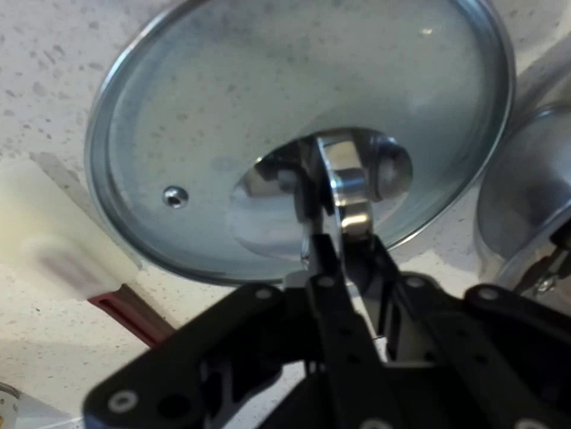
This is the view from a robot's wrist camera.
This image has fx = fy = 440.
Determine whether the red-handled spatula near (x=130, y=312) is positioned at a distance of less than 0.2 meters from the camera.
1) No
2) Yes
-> 1
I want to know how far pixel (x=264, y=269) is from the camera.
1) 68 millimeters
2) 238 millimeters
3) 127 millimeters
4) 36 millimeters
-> 2
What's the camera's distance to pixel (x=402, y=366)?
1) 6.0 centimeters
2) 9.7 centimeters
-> 2
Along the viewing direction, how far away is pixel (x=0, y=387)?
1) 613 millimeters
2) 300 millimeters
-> 2
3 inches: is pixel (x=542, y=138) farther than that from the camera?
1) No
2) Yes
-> 2
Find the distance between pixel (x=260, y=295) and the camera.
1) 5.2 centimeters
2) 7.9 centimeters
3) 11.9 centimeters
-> 3
